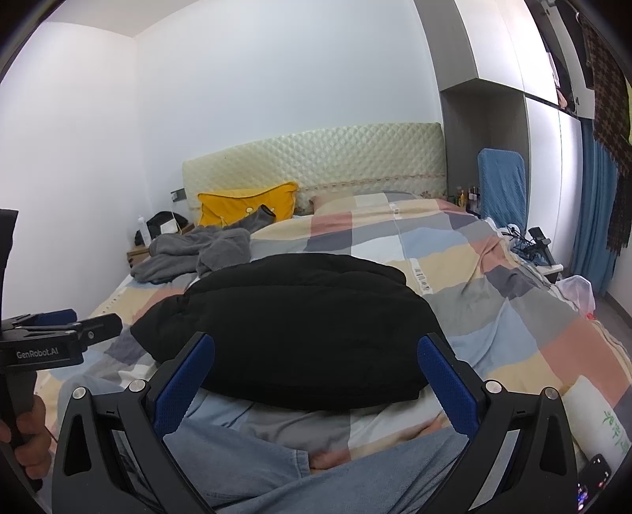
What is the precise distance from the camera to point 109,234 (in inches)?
47.63

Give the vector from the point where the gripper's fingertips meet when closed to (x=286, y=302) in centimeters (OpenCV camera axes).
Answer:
(-4.1, 2.1, 22.7)

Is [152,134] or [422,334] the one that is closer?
[422,334]

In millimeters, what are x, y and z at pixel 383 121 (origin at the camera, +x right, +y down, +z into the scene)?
(439, -892, 1293)

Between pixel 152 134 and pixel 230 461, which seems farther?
pixel 152 134

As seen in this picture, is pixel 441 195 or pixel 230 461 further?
pixel 441 195

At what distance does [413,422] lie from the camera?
26.7cm

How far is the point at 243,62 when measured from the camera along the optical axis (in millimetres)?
1162

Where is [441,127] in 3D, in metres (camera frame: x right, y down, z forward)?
(0.814, -0.864, 1.212)

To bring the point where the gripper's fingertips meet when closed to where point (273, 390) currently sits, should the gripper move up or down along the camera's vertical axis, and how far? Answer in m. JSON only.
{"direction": "down", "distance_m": 0.139}

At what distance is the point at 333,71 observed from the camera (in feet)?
3.87

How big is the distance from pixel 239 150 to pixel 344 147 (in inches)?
25.60

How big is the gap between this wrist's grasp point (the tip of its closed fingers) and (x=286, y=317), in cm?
21.7

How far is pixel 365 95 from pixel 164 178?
1561 mm

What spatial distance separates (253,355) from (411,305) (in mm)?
250

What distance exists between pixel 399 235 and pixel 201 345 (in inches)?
33.99

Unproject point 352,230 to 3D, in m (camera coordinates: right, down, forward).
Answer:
(0.162, -0.137, 0.994)

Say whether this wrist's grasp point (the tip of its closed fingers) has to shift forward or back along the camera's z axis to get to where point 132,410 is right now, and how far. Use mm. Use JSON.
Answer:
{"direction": "back", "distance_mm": 78}

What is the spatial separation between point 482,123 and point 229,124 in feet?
5.62

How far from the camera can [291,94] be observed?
49.78 inches

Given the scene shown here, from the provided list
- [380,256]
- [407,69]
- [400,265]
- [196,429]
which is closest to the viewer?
[196,429]

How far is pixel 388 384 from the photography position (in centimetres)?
27.2

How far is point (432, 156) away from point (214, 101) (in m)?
1.49

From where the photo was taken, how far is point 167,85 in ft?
3.97

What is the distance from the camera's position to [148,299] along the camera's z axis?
2.458 ft

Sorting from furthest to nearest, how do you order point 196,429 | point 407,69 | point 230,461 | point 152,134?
1. point 152,134
2. point 407,69
3. point 196,429
4. point 230,461

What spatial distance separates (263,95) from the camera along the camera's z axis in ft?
4.17
